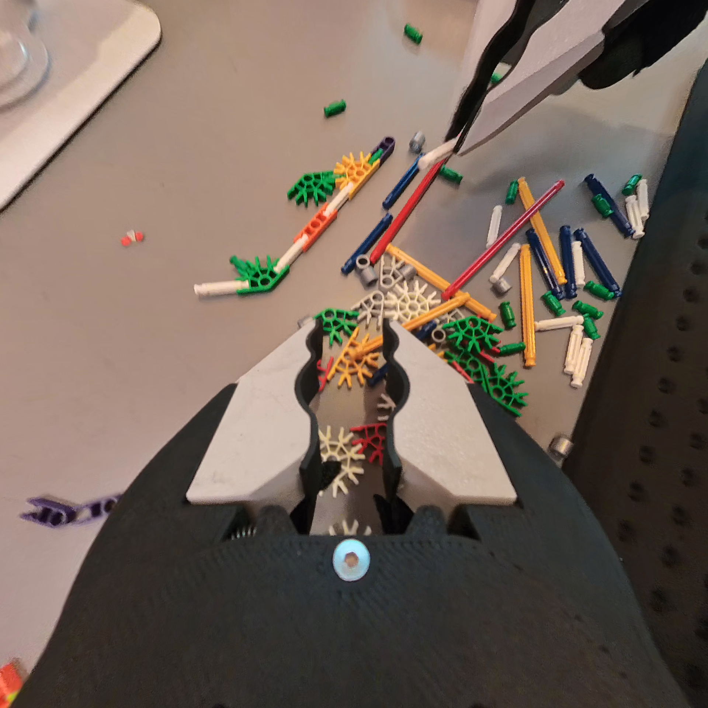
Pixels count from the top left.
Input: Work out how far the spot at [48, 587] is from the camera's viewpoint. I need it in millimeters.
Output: 153 mm.
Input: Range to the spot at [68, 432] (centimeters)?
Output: 17.1 cm.
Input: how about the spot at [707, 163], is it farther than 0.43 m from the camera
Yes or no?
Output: No.
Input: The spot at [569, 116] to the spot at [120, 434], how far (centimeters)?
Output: 40.2 cm.
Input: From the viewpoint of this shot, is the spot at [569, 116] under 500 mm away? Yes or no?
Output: Yes.
